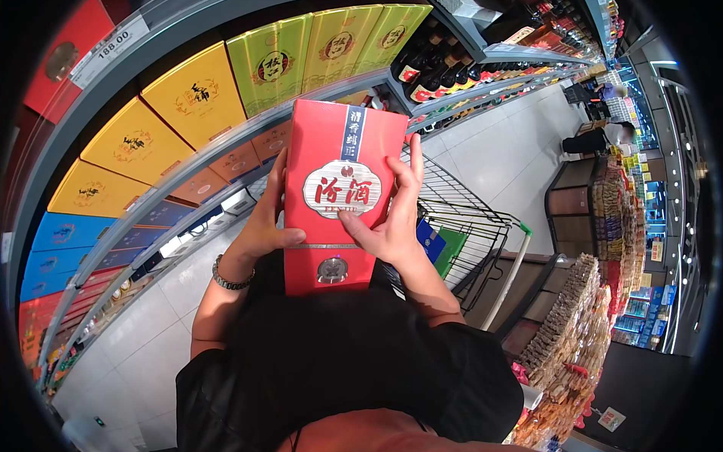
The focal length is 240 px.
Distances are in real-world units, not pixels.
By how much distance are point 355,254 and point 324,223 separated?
69mm

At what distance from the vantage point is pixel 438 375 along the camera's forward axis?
7.88 inches

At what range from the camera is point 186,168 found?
1.378 feet

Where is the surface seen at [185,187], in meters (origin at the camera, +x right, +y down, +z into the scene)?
(-0.493, -0.112, 0.514)

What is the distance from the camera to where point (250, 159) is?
0.67 metres

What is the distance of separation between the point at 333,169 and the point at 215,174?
545 mm

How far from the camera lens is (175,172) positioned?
39.4 centimetres

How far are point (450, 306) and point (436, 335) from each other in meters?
0.14

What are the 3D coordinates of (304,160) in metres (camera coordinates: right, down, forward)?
(-0.063, -0.072, 0.245)

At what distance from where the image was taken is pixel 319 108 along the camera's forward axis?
22.1cm

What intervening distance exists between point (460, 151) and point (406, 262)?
174.6cm

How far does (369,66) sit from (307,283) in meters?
0.52

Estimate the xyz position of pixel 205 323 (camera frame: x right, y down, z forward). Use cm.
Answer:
(-25.2, 15.7, 29.2)

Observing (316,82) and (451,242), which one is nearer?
(316,82)

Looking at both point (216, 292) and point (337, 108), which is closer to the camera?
point (337, 108)

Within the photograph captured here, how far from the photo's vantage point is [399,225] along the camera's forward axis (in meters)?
0.28

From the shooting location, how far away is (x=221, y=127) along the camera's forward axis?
15.42 inches

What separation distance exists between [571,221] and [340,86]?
2.21 m

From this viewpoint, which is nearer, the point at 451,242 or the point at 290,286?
the point at 290,286

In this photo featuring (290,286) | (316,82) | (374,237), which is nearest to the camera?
(374,237)

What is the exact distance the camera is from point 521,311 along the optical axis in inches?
43.64

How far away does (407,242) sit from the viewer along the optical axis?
0.30 metres

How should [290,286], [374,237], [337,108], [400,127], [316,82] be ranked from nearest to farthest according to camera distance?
[337,108] → [400,127] → [374,237] → [290,286] → [316,82]
